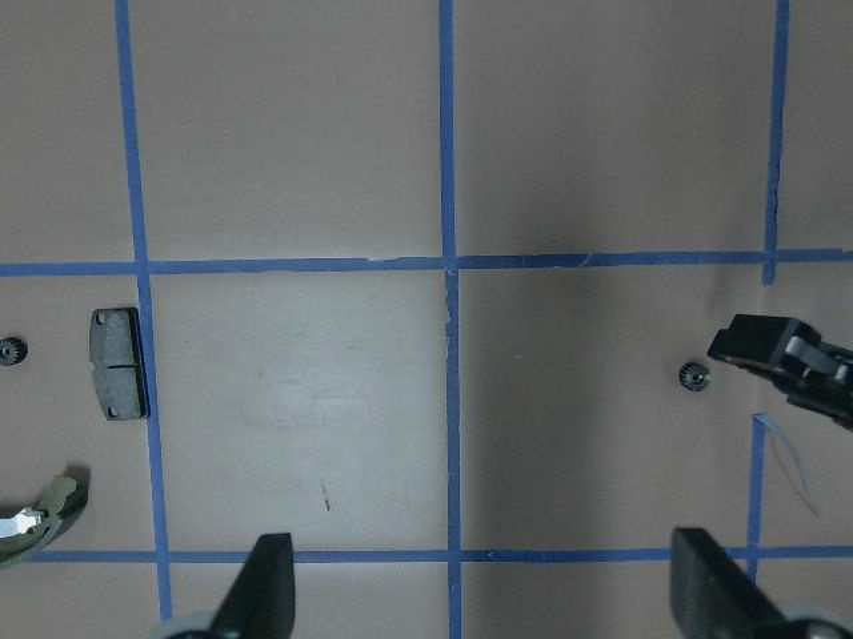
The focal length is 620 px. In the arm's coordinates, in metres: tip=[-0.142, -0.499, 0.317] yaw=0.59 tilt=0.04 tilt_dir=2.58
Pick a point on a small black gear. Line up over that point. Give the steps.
Small black gear: pixel (695, 376)
Spot straight below the gripper: (455, 361)
Error right in the picture ≈ 0.184 m
Error up in the picture ≈ -0.014 m
Picture right, in the arm's axes = (cos(yaw), sin(yaw)) = (cos(0.59), sin(0.59)) = (0.831, 0.556)
Picture up, in the arm's axes = (-sin(yaw), cos(yaw)) = (-0.556, 0.831)
Move = error right · picture right + error up · picture up = 0.184 · (0.831, 0.556) + (-0.014) · (-0.556, 0.831) = (0.161, 0.091) m
Target = tip + move = (-0.142, -0.499) + (0.161, 0.091) = (0.019, -0.408) m
Distance to move = √(0.161² + 0.091²) = 0.185 m
Lined up already (within 0.02 m)? 0.185 ≥ 0.02, so no
